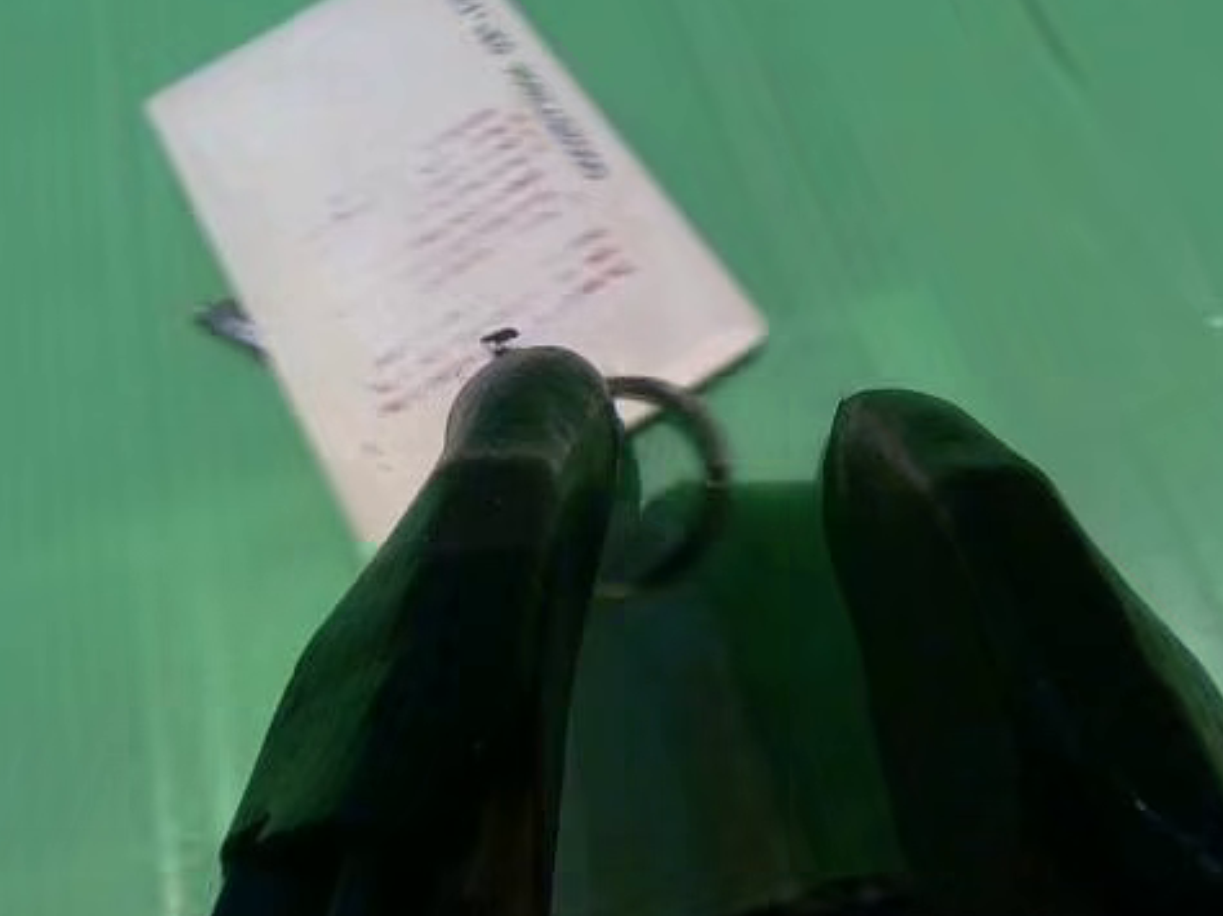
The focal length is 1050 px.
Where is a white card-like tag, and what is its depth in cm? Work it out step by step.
Position in the image: (408, 187)
Edges: (257, 322), (614, 137)
Span in pixels = sqrt((614 - 257)^2 + (322 - 137)^2) = 402 px
Actual span ≈ 5.3 cm
Depth = focal length * actual span / span in pixels = 1050 * 5.3 / 402 = 13.8 cm
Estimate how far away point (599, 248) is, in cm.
13.1
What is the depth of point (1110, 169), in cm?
14.0
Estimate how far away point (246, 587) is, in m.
0.132
